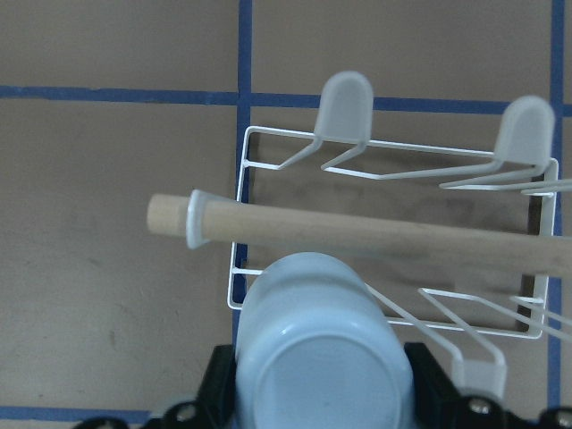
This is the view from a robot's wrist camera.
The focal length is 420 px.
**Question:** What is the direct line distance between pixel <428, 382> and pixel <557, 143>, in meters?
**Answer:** Looks like 0.270 m.

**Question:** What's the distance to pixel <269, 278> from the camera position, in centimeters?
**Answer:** Approximately 17.9 cm.

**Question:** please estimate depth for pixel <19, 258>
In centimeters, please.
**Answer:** I'd estimate 30.8 cm.

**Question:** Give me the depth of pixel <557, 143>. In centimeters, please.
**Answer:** Roughly 31.1 cm.

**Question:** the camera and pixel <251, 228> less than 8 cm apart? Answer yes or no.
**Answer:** No

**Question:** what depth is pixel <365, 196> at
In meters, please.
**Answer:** I'd estimate 0.310 m.

